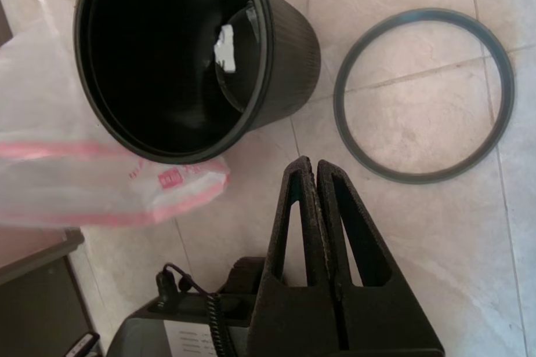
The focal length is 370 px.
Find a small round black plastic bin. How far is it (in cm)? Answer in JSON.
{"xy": [177, 108], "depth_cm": 56.1}
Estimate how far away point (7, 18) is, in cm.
83.3
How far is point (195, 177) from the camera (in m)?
0.610
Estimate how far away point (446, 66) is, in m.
0.533
